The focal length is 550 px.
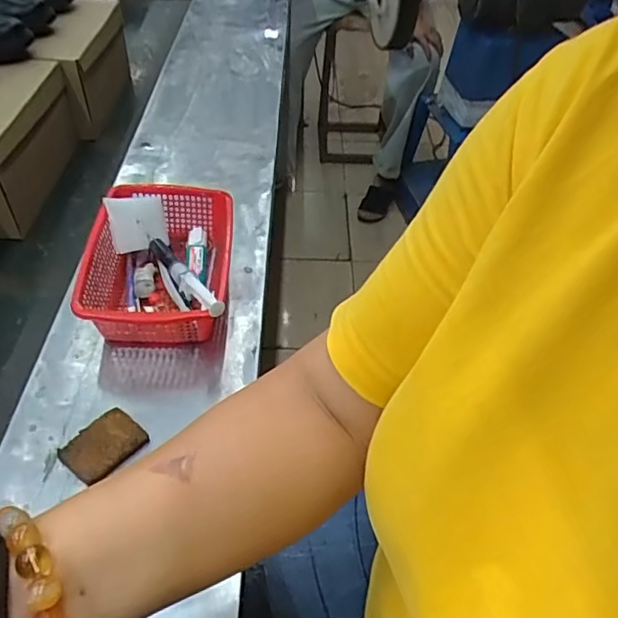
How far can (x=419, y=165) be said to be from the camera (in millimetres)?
2196

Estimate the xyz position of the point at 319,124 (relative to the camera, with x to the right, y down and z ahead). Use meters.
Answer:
(0.045, -0.784, 2.365)

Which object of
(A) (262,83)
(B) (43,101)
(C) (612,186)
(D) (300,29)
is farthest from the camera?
(D) (300,29)

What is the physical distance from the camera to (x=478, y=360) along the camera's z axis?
21.5 centimetres

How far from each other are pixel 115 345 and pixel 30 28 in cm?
54.3

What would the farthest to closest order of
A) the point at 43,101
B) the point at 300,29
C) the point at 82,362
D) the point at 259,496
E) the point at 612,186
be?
the point at 300,29, the point at 43,101, the point at 82,362, the point at 259,496, the point at 612,186

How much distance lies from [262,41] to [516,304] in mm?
1155

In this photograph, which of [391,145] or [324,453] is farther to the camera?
[391,145]

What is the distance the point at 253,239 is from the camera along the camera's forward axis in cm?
74.2

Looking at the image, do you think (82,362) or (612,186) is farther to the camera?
(82,362)

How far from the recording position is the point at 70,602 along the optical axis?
0.689 ft

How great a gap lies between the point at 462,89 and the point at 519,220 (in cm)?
151.4

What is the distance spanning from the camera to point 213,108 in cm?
98.5

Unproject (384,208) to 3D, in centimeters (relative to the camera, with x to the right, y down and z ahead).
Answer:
(28.9, -38.0, 210.7)

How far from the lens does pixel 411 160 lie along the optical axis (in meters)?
2.120

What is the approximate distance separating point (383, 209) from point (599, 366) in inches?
77.09

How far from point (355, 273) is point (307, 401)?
156.8 cm

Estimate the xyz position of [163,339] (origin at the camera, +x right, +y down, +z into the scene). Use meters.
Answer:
(-0.157, 0.033, 0.601)

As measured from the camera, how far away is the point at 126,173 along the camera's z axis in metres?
0.836

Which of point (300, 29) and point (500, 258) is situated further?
point (300, 29)

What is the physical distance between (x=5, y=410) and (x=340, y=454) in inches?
16.84

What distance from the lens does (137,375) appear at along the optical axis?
0.570m

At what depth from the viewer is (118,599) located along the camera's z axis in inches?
8.69
